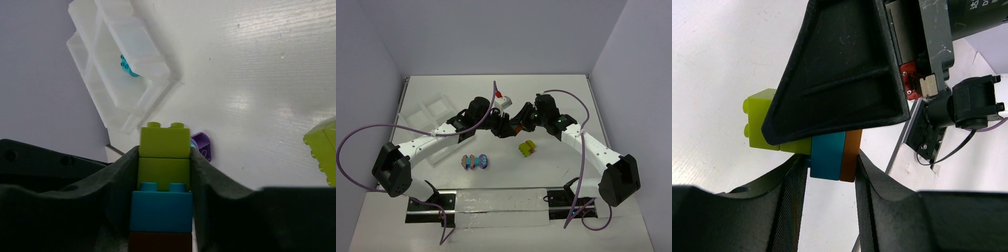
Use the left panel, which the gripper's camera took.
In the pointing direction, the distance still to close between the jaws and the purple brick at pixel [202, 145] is 11.9 cm.
